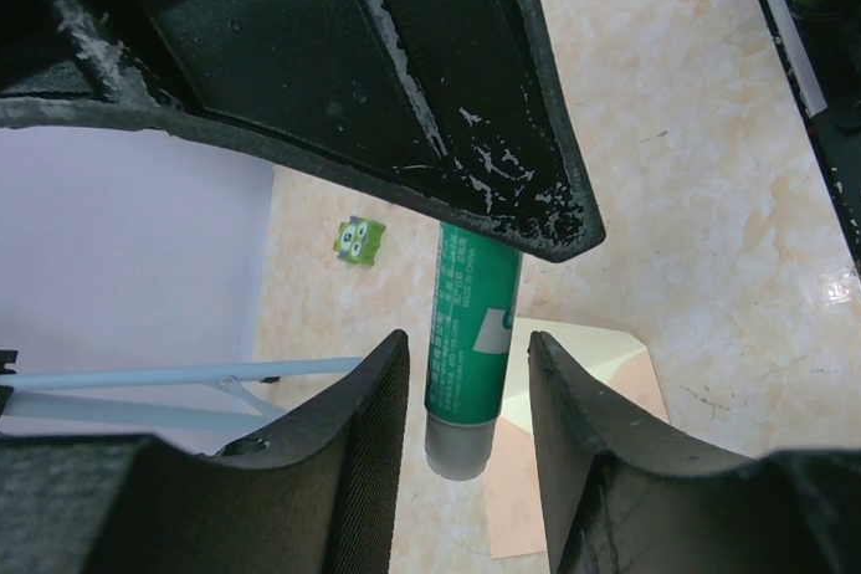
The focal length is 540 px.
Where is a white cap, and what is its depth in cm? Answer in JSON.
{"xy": [459, 444], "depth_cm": 12.9}
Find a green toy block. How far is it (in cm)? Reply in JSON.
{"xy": [360, 232], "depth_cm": 61.7}
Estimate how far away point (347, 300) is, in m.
0.63
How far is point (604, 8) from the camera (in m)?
0.48
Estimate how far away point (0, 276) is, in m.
0.61
